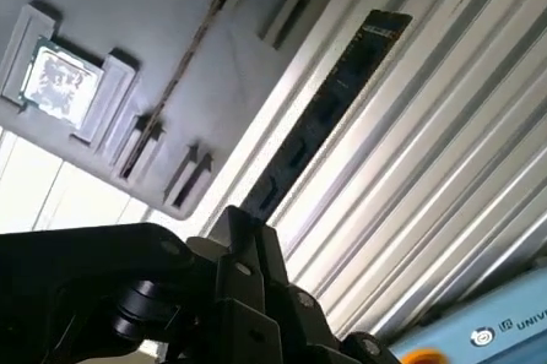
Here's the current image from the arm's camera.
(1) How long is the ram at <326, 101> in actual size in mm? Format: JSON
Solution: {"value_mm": 72}
